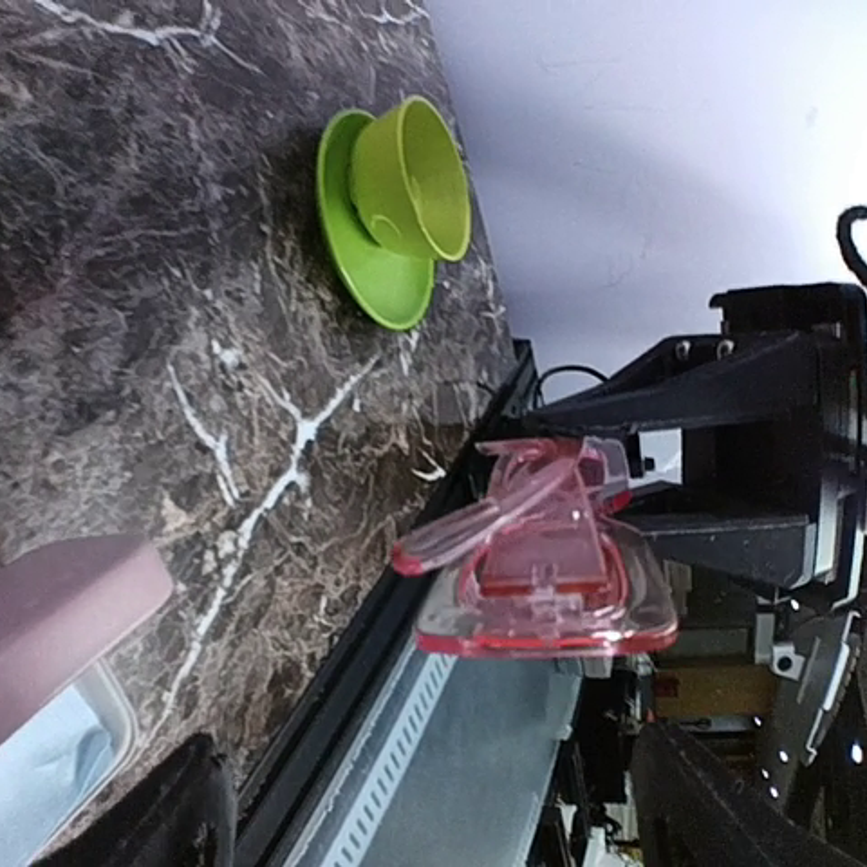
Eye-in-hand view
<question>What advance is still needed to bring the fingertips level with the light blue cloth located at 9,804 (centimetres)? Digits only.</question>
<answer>2.0</answer>
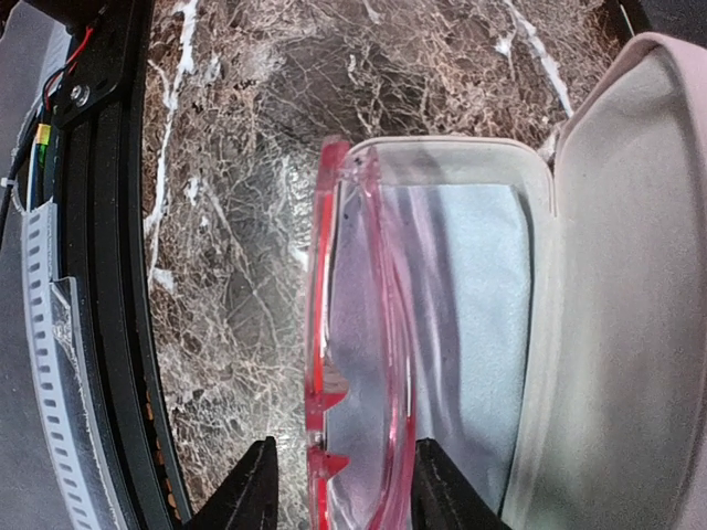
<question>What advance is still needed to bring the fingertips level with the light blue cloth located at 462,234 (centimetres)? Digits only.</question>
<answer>4.7</answer>
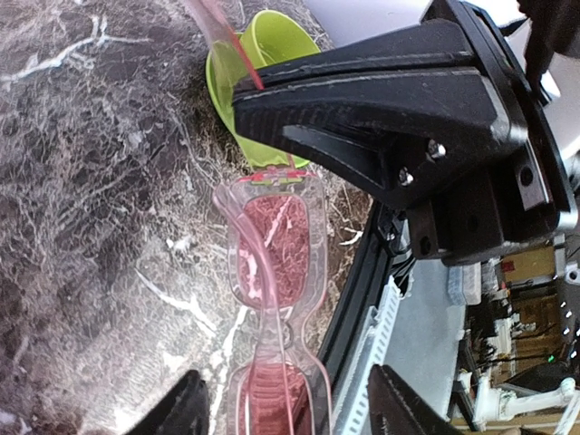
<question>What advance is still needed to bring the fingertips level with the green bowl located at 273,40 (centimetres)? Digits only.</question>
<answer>27.5</answer>
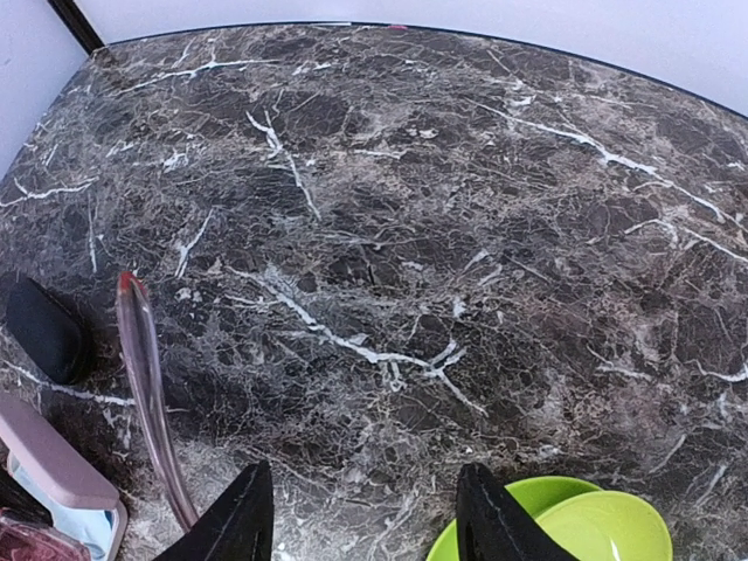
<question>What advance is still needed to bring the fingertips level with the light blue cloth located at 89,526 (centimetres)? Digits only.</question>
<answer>6.7</answer>
